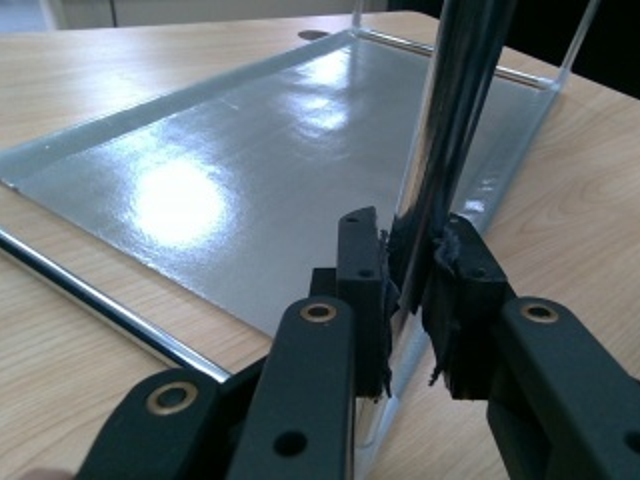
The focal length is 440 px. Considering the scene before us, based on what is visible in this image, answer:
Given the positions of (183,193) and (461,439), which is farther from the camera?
(183,193)

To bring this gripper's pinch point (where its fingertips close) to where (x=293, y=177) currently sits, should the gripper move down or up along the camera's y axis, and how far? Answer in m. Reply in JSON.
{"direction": "up", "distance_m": 0.044}

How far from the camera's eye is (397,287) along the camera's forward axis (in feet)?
0.311

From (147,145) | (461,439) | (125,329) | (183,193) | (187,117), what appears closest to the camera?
(461,439)

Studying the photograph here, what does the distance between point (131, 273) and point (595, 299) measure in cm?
23.8

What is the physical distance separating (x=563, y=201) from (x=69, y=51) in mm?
455

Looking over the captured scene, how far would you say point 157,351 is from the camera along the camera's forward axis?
0.183 meters

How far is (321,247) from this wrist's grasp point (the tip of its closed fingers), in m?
0.130

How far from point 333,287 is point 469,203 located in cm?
21.9

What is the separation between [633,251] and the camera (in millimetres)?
253

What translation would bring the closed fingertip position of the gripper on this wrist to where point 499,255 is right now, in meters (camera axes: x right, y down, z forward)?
(0.084, 0.007, 0.133)

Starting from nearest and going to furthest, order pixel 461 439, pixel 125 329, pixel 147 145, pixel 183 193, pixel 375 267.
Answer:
pixel 375 267, pixel 461 439, pixel 125 329, pixel 183 193, pixel 147 145

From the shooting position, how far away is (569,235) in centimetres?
26.2

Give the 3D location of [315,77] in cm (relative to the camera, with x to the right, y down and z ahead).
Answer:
(-0.4, -16.1, 43.1)

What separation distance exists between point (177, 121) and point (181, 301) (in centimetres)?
18.3

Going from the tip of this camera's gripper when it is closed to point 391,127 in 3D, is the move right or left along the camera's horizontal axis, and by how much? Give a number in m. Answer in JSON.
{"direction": "right", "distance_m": 0.040}

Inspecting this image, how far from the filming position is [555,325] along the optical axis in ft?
0.225

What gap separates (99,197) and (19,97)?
0.159 m

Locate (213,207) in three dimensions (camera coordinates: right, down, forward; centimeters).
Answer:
(-6.1, -1.9, 26.0)

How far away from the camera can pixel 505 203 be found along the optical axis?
0.285 metres

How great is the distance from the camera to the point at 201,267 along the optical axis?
0.728 ft

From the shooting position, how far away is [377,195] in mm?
282

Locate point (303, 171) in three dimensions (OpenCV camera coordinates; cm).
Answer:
(-1.1, -4.7, 29.7)

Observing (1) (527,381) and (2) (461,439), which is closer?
(1) (527,381)

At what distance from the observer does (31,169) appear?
276 millimetres

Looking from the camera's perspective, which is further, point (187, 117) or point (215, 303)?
point (187, 117)

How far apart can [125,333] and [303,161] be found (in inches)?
6.59
